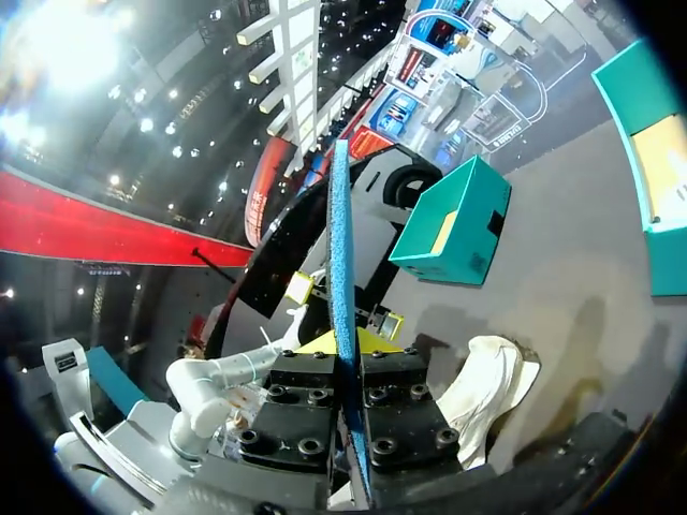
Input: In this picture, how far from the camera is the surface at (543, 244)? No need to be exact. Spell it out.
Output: thirty-two centimetres
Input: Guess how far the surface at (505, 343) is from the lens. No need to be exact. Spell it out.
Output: twenty-three centimetres
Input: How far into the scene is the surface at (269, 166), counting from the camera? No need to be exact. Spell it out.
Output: six hundred eighteen centimetres
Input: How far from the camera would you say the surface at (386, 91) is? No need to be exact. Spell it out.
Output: six hundred thirty-two centimetres
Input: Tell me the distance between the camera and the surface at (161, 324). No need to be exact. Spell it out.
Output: four hundred seventy-nine centimetres
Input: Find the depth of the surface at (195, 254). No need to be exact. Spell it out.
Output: five hundred fifty-five centimetres
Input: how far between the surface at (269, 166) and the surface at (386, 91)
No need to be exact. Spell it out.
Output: four hundred sixty-two centimetres
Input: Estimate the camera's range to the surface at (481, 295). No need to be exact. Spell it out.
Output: forty-four centimetres
